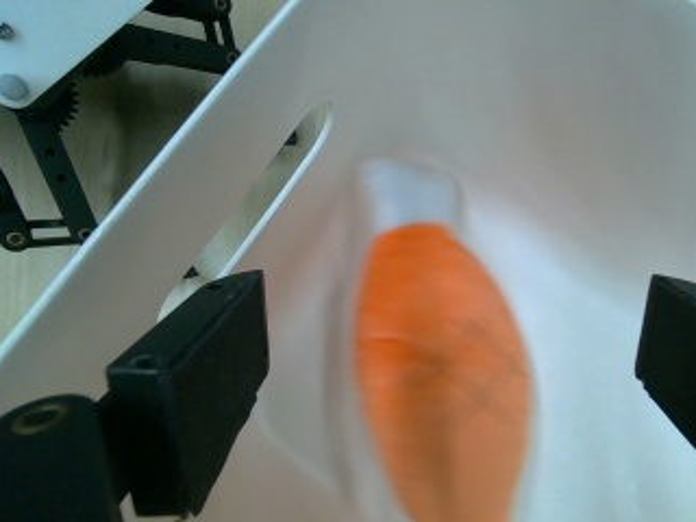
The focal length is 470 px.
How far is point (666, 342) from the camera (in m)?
0.089
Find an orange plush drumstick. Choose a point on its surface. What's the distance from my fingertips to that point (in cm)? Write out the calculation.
Where the fingertips would meet: pixel (443, 288), depth ~ 11.2 cm
Orange plush drumstick: pixel (440, 351), depth ~ 22.7 cm
Ahead = object depth - fingertip depth = 22.7 - 11.2 = 11.5 cm
Right of the fingertips ~ 0.8 cm
Down from the fingertips ~ 3.7 cm
Distance = sqrt(ahead**2 + right**2 + down**2) = sqrt(11.5**2 + 0.8**2 + 3.7**2) = 12.1 cm
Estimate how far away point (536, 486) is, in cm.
22.8
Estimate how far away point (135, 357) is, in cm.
6.3
